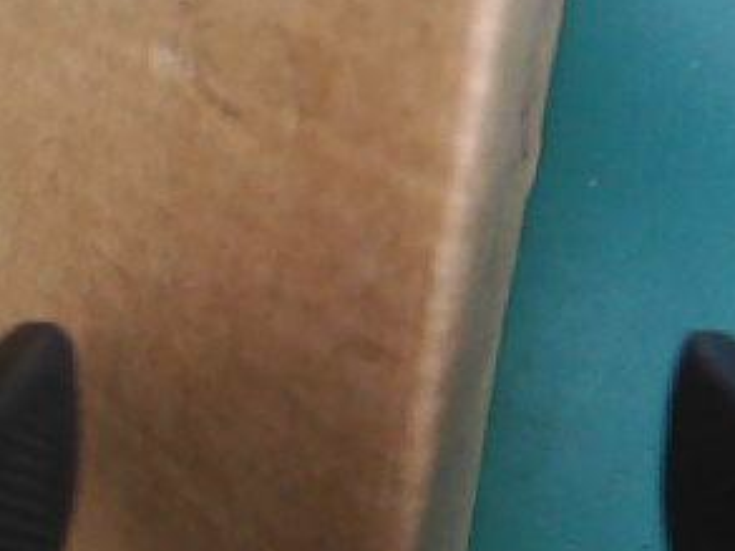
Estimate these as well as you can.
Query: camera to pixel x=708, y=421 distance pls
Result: About 11 cm
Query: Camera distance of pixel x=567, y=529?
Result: About 22 cm
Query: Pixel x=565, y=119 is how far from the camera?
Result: About 20 cm
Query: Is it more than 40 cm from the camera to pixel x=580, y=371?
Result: No
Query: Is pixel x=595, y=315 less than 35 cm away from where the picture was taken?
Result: Yes
